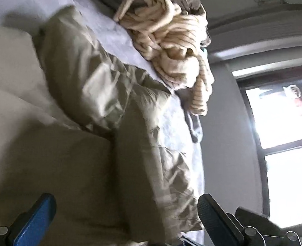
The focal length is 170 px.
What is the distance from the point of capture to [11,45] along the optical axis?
0.103 metres

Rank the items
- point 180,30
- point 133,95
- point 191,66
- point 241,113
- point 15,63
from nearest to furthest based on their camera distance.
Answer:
point 15,63, point 133,95, point 180,30, point 191,66, point 241,113

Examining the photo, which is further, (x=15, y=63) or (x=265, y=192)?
(x=265, y=192)

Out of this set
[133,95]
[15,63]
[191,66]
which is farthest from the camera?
[191,66]

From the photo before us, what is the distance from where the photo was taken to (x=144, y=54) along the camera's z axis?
0.499 meters

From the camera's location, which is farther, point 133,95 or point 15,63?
point 133,95

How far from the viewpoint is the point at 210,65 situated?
57.63 inches

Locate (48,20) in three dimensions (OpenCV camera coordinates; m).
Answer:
(-0.103, -0.117, 0.141)

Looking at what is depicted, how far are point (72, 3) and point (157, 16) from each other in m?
0.195

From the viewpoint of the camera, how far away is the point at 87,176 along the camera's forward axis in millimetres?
154

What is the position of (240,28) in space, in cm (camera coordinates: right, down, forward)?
(86.1, -89.0, 128.4)

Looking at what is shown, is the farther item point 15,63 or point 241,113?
point 241,113

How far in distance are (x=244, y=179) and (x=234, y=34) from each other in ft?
3.979

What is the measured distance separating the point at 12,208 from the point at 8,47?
13.2cm

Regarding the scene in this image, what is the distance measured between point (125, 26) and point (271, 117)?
4.555 ft

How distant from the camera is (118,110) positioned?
218mm

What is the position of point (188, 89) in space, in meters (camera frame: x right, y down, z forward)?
(0.146, -0.130, 0.662)

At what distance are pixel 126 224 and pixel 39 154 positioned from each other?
0.123m

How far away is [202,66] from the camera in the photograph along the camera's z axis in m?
0.621

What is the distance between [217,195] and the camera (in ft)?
3.292

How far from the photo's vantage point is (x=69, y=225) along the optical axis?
119 millimetres

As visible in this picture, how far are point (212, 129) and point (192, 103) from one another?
2.020 feet

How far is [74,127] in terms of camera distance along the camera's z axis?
0.172 meters
